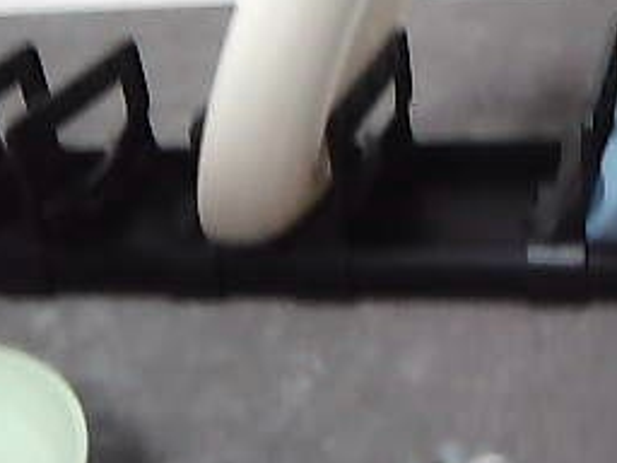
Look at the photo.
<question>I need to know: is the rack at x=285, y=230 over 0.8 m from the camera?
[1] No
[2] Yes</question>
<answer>[1]</answer>
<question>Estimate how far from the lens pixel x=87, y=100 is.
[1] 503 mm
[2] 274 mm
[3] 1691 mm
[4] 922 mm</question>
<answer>[1]</answer>
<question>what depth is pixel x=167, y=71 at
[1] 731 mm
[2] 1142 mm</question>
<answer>[1]</answer>
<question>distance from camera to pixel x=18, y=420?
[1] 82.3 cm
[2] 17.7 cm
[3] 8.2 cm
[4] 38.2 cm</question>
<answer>[4]</answer>
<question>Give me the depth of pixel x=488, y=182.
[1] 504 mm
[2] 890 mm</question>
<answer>[1]</answer>
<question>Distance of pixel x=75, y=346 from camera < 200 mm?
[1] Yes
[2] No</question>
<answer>[2]</answer>
